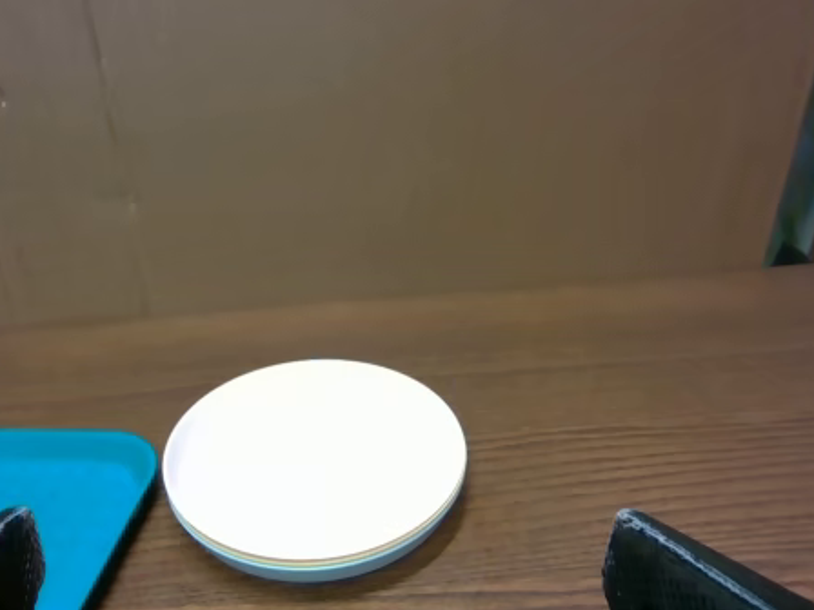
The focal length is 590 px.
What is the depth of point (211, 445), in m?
0.388
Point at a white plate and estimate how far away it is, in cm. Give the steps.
Pixel: (315, 452)
Opposite edges: (164, 462), (466, 462)
Span in the image = 466 − 164 = 302 px
Actual span ≈ 18.2 cm
Depth = focal length × actual span ÷ span in the image = 590 × 18.2 ÷ 302 = 35.6 cm
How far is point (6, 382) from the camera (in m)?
0.534
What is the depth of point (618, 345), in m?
0.499
